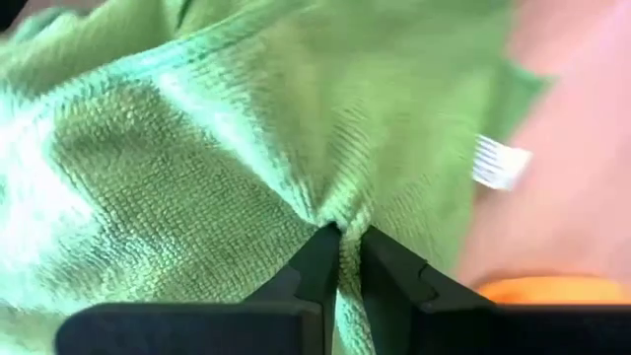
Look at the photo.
How far away from the viewer does the surface at (174, 91) sit?
109 millimeters.
The surface at (520, 145) from the surface at (479, 172), distance?
27 millimeters.
In the actual world, the surface at (174, 91) is how far from the surface at (41, 236)?
70 millimeters.
Depth ordering question: the surface at (520, 145) in front of the surface at (41, 236) relative to the camera?
No.
